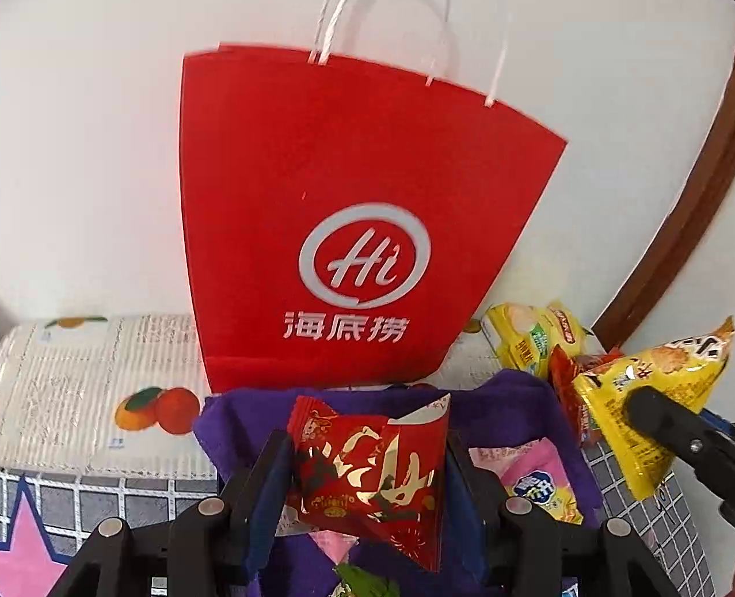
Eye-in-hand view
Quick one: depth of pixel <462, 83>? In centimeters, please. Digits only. 26.8
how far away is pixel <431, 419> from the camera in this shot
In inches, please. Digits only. 4.0
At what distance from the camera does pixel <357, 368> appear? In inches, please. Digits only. 12.0
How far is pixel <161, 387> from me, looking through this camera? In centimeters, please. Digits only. 27.9
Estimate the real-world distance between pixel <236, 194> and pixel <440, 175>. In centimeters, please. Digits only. 11.2
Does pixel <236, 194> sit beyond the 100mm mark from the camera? Yes.
